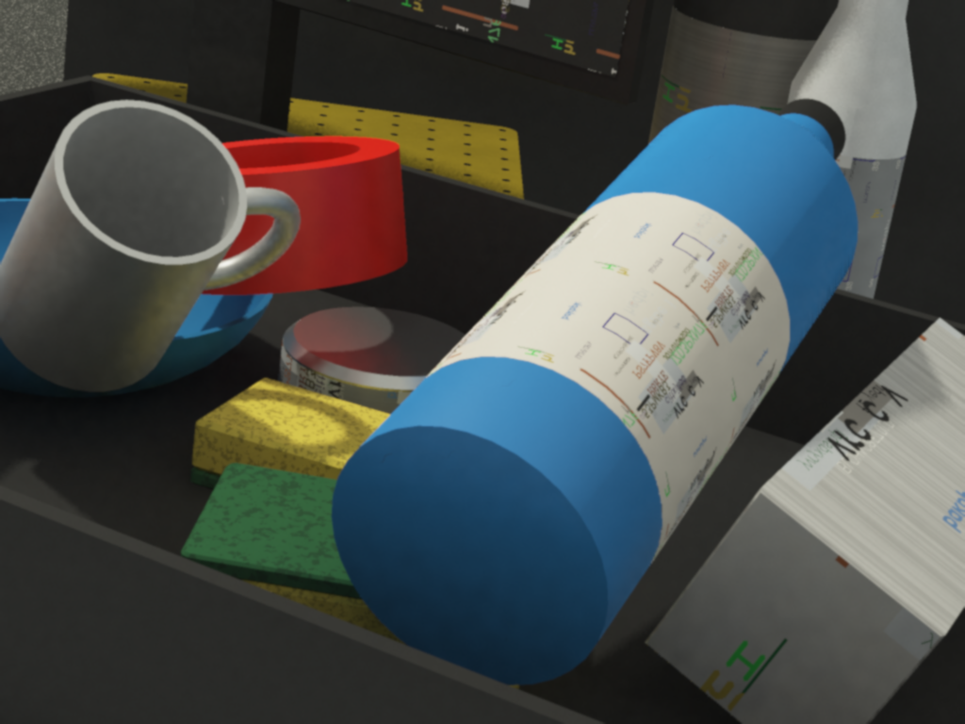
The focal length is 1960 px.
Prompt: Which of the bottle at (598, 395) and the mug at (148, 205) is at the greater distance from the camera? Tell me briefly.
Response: The mug, by depth.

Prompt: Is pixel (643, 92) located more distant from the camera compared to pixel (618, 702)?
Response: yes

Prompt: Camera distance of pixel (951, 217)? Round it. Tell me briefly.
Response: 134 centimeters.

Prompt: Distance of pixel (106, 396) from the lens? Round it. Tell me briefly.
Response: The camera is 81 centimeters from pixel (106, 396).

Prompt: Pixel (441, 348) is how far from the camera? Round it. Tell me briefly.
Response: I'd say 82 centimeters.

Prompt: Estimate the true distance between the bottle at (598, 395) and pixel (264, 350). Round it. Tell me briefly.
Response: I'd say 35 centimeters.

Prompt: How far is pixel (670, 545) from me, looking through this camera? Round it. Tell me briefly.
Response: It's roughly 76 centimeters from the lens.

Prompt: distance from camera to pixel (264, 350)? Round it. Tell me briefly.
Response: About 88 centimeters.

